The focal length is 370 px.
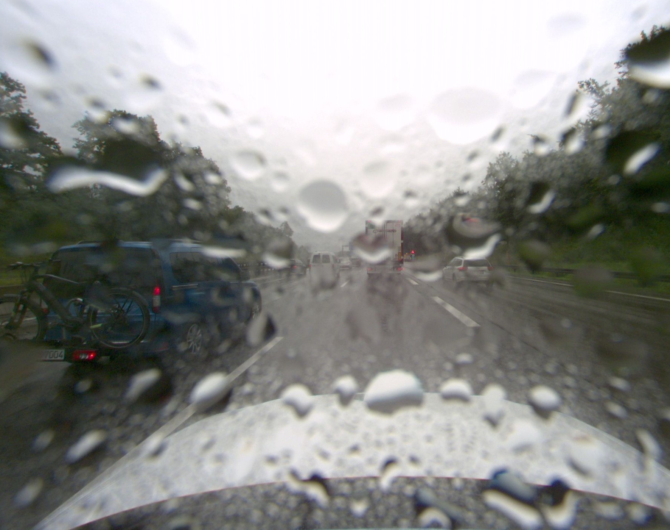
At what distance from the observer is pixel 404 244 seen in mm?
24589

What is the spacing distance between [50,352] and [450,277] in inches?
640

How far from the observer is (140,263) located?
4.63 metres

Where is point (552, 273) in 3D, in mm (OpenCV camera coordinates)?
(14813, 568, 23153)

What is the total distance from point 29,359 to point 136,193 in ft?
252

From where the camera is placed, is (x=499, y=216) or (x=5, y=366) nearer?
(x=5, y=366)

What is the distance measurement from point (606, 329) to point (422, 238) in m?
17.9

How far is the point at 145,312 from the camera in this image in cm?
482

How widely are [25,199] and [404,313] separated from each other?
51.0m

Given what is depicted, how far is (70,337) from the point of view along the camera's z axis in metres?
4.32

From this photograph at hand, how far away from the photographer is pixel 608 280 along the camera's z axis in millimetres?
16975

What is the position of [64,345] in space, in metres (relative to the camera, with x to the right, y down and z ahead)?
(-2.67, 0.78, 4.09)

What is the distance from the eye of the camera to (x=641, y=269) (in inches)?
664

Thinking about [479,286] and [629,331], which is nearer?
[629,331]

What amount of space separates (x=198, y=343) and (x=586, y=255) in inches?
1095

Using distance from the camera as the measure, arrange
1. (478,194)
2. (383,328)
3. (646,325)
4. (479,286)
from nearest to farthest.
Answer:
(646,325) → (479,286) → (383,328) → (478,194)

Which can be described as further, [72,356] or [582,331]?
[582,331]

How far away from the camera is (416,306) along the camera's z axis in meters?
24.4

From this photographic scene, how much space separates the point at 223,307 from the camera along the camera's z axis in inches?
264

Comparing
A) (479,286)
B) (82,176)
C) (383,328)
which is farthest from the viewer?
(82,176)

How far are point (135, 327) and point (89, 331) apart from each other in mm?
459

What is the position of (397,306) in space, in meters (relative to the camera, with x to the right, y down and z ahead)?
(4.43, 2.77, 24.70)

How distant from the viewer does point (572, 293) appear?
43.0 feet
